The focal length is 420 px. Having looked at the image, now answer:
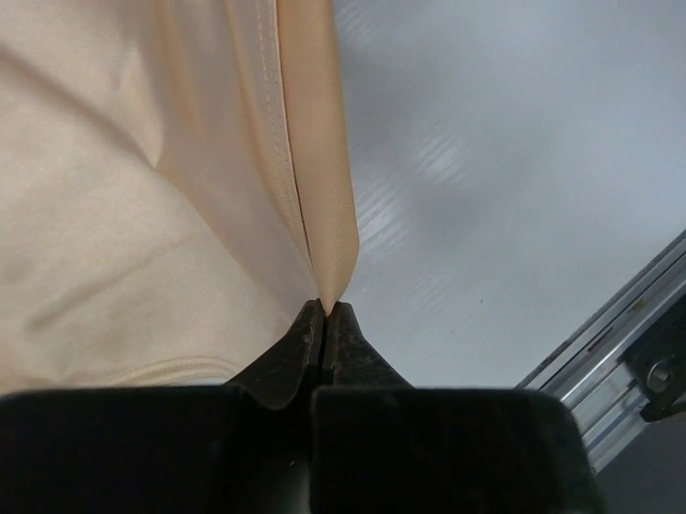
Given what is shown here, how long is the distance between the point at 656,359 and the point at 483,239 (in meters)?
0.194

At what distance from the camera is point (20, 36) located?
0.195 meters

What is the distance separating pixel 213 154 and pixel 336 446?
0.712 feet

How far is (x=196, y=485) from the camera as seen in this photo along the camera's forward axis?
0.100ft

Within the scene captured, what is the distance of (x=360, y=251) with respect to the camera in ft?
0.862

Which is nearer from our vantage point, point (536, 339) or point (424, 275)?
point (424, 275)

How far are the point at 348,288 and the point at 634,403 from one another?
281mm

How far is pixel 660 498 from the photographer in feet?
1.213

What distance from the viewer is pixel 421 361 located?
29.1 centimetres

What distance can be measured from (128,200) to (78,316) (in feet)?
0.232

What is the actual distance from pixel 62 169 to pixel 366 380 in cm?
21.1

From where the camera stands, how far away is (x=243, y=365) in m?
0.258

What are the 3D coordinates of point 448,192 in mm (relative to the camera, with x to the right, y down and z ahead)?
(66, -46, 271)

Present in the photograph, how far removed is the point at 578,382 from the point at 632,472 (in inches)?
4.71

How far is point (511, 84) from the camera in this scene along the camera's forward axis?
267 millimetres

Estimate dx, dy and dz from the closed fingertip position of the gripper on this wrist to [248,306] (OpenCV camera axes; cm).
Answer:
(-5.2, 1.0, 10.1)

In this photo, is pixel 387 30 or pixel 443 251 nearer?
pixel 387 30

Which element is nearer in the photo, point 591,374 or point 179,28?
point 179,28

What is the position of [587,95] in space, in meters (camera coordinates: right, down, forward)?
(0.165, -0.114, 0.284)

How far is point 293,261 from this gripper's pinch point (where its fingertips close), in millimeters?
101

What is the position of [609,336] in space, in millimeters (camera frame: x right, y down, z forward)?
(212, 59, 334)

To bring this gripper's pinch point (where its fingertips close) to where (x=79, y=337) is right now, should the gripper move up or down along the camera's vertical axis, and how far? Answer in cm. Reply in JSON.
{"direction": "down", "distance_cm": 2.6}

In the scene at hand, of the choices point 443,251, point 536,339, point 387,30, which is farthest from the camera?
point 536,339

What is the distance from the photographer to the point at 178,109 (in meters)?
0.216

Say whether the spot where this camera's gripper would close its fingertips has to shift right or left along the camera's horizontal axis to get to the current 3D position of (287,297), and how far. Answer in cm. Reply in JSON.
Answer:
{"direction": "left", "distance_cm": 2.9}

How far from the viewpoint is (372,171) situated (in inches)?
10.02

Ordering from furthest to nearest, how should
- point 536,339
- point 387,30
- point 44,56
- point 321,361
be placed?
point 536,339 → point 387,30 → point 44,56 → point 321,361
